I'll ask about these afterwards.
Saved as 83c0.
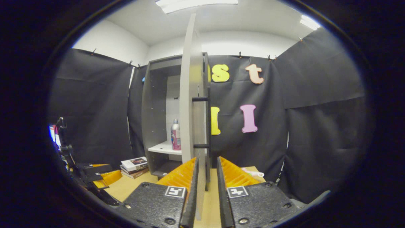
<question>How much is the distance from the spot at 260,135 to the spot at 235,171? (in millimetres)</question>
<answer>986</answer>
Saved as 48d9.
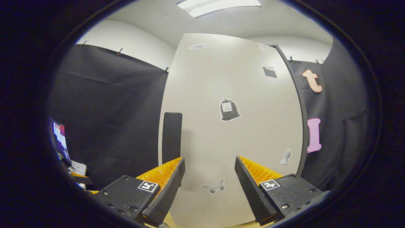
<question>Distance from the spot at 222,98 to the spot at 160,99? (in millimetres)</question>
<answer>814</answer>
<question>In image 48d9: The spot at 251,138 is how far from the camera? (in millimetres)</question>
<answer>202</answer>
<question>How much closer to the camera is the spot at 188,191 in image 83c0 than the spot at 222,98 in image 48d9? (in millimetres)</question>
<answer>164</answer>
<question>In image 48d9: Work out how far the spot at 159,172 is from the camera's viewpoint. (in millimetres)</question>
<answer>95</answer>
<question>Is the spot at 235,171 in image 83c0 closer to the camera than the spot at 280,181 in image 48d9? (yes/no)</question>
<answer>No</answer>
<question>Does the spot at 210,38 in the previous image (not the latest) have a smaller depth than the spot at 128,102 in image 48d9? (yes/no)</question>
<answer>No</answer>
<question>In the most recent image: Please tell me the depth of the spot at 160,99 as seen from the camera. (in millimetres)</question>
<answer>915</answer>
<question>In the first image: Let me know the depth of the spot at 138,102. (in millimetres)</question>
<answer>1044</answer>
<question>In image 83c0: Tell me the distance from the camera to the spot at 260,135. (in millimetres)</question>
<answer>915</answer>
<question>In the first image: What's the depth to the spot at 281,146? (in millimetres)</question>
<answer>828</answer>
